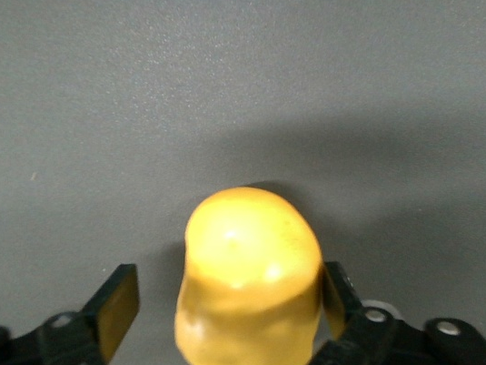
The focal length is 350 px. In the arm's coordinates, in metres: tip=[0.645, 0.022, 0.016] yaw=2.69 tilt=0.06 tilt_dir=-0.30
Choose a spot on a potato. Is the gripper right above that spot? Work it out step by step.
Potato: at (246, 269)
Spot straight below the gripper: (231, 289)
Error right in the image ~ 0.011 m
Error up in the image ~ 0.024 m
Image right, in the arm's axes = (cos(yaw), sin(yaw)) = (cos(2.69), sin(2.69)) = (-0.900, 0.436)
Image up, in the arm's axes = (-sin(yaw), cos(yaw)) = (-0.436, -0.900)
Move = error right * image right + error up * image up = 0.011 * (-0.900, 0.436) + 0.024 * (-0.436, -0.900) = (-0.020, -0.017) m
Goal = tip + move = (0.645, 0.022) + (-0.020, -0.017) = (0.625, 0.005) m
Length of the move = sqrt((-0.020)**2 + (-0.017)**2) = 0.026 m
Lined up (within 0.02 m)? 0.026 >= 0.02, so no
